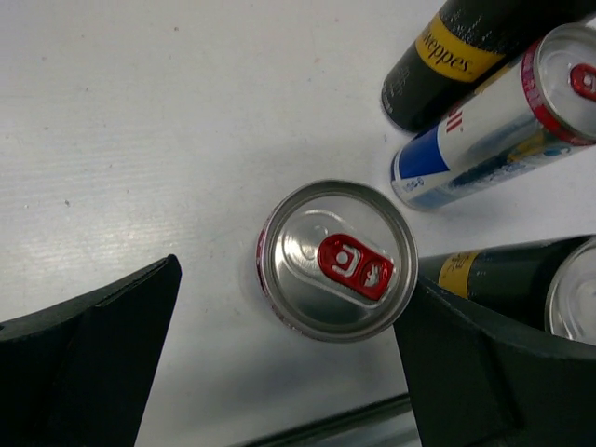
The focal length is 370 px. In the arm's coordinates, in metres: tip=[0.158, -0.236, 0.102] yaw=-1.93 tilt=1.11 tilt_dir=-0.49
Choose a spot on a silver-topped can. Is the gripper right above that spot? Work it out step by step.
Silver-topped can: pixel (338, 258)
Going straight down, the gripper lands at: (282, 269)
Offset right in the picture ~ 0.010 m
Offset up in the picture ~ -0.001 m
Picture right, in the arm's axes = (cos(yaw), sin(yaw)) = (cos(-1.93), sin(-1.93)) = (-0.352, -0.936)
Picture up, in the arm's axes = (-sin(yaw), cos(yaw)) = (0.936, -0.352)
Move = offset right * picture right + offset up * picture up = 0.010 * (-0.352, -0.936) + (-0.001) * (0.936, -0.352) = (-0.004, -0.009) m
Target = tip + move = (0.158, -0.236) + (-0.004, -0.009) = (0.154, -0.245) m
Distance to move = sqrt((-0.004)**2 + (-0.009)**2) = 0.010 m
Lined up (within 0.02 m)? 0.010 < 0.02, so yes
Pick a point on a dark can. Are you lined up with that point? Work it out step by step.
Dark can: pixel (538, 284)
Going straight down, the gripper lands at: (282, 269)
Offset right in the picture ~ 0.075 m
Offset up in the picture ~ -0.007 m
Picture right, in the arm's axes = (cos(yaw), sin(yaw)) = (cos(-1.93), sin(-1.93)) = (-0.352, -0.936)
Picture up, in the arm's axes = (-sin(yaw), cos(yaw)) = (0.936, -0.352)
Move = offset right * picture right + offset up * picture up = 0.075 * (-0.352, -0.936) + (-0.007) * (0.936, -0.352) = (-0.033, -0.068) m
Target = tip + move = (0.158, -0.236) + (-0.033, -0.068) = (0.125, -0.304) m
Distance to move = sqrt((-0.033)**2 + (-0.068)**2) = 0.076 m
Lined up (within 0.02 m)? 0.076 >= 0.02, so no
